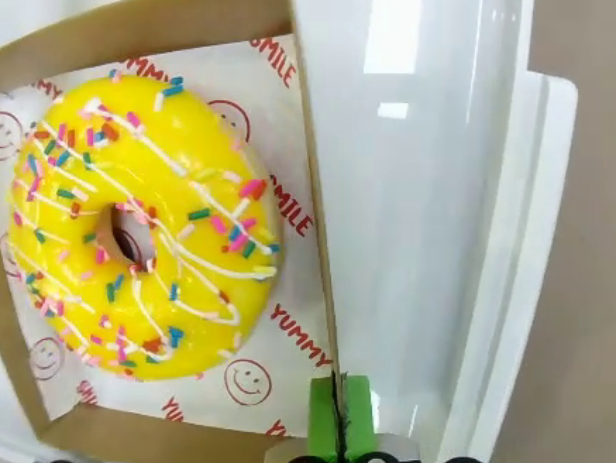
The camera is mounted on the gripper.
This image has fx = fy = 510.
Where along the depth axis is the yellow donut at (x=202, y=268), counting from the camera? About 13.4 centimeters from the camera.
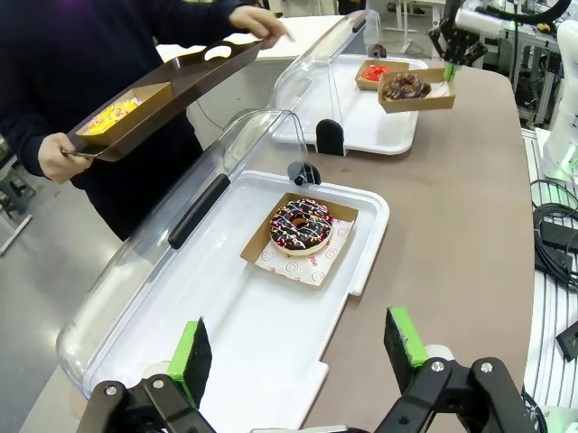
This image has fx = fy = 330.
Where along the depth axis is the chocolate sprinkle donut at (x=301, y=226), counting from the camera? About 47.6 centimeters from the camera.
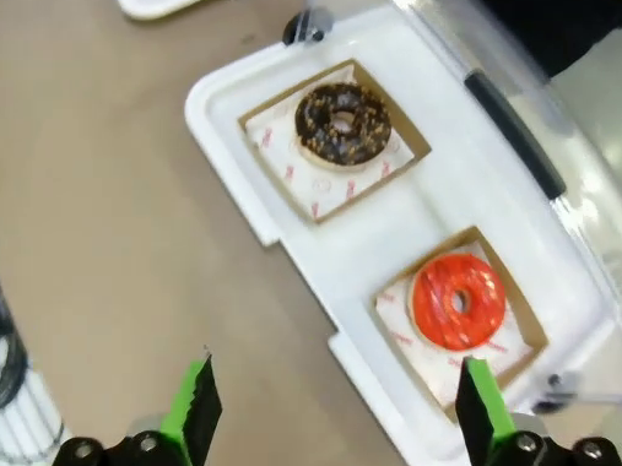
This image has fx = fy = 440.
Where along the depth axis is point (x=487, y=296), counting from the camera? About 38.1 centimeters from the camera.
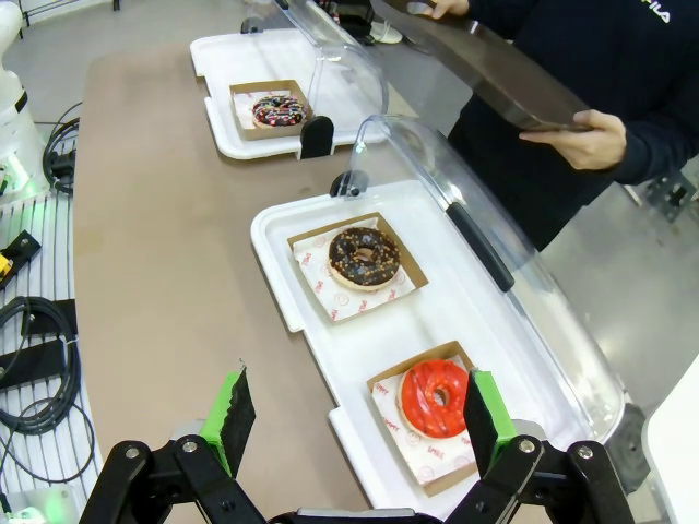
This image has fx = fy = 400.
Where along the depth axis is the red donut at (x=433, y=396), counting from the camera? About 41.3 centimeters from the camera.
